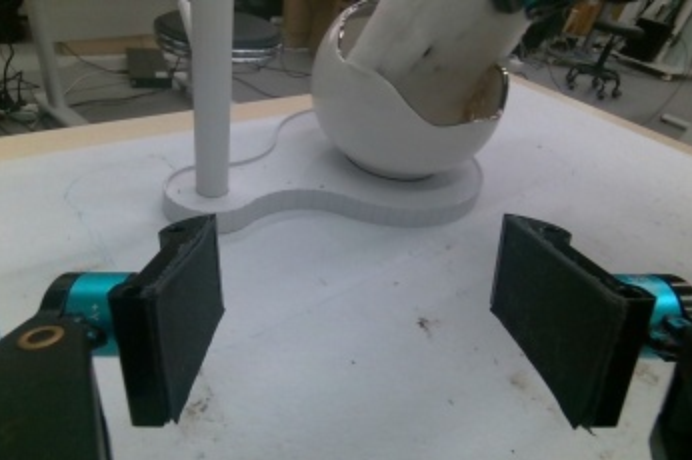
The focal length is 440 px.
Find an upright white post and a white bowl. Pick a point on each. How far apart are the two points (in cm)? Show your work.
Upright white post: at (211, 99), depth ≈ 22.8 cm
White bowl: at (397, 121), depth ≈ 26.2 cm
Difference in the image plane ≈ 10.4 cm
Depth difference = 26.2 - 22.8 = 3.4 cm
Distance = √(difference in the image plane² + depth difference²) = √(10.4² + 3.4²) = 10.9 cm
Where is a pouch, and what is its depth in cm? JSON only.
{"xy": [437, 51], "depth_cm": 27.0}
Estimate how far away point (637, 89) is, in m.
3.178
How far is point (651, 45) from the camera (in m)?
3.418
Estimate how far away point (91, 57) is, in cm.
212.0
